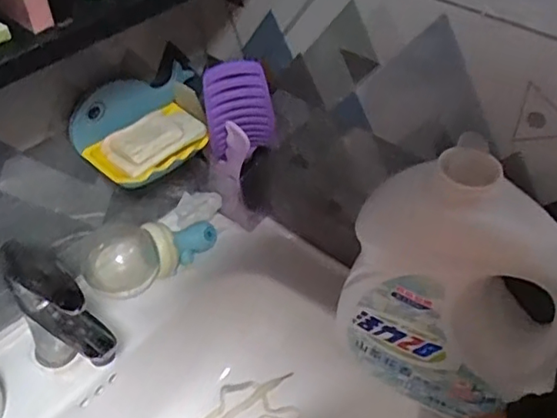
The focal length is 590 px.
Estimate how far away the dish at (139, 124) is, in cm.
62.1
